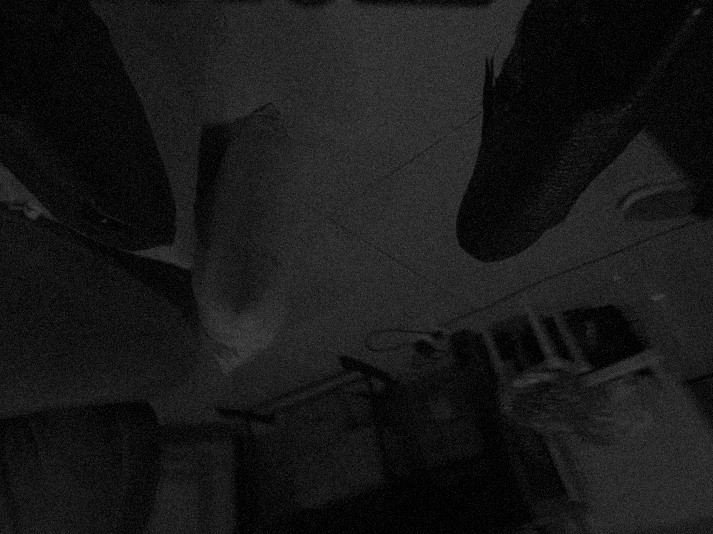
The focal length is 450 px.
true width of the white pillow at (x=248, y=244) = 134 millimeters
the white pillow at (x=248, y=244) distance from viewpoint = 662 millimeters
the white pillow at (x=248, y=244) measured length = 469 millimeters
